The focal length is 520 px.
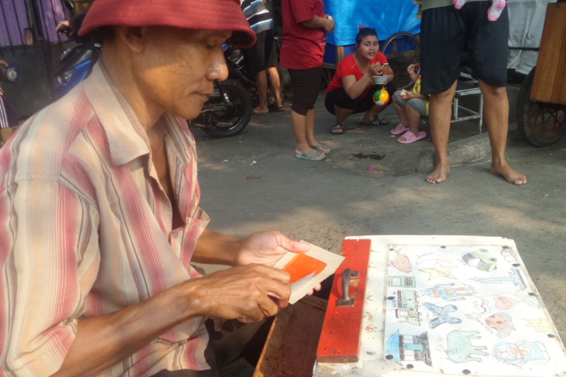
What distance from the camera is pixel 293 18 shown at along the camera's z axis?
4.66 metres

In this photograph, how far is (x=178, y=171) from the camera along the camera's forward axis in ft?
4.73

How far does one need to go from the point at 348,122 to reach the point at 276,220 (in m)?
3.02

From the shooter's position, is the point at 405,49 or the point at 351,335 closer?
the point at 351,335

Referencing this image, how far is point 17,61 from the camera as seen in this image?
6.75 m

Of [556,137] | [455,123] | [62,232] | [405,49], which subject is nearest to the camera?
[62,232]

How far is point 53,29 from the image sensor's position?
6914 mm

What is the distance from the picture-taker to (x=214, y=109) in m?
5.65

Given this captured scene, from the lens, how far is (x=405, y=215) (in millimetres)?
3348

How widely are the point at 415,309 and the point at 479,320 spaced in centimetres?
14

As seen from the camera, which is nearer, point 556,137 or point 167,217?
point 167,217

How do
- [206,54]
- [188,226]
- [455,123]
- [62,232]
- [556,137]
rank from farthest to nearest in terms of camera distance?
[455,123] → [556,137] → [188,226] → [206,54] → [62,232]

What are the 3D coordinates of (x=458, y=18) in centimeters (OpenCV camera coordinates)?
(119, -115, 349)

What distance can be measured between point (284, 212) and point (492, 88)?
1683mm

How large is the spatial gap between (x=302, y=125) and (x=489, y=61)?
1.80 m

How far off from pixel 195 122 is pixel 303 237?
2.96 metres

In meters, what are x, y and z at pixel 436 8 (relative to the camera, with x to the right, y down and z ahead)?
(1.05, -1.23, 3.54)

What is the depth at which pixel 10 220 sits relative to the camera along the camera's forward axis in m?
0.94

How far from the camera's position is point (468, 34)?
3.56m

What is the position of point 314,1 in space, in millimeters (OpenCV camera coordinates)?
(284, -1671, 4621)

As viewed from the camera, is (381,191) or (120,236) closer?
(120,236)

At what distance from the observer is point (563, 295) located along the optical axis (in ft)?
7.75

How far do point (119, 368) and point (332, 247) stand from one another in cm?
198
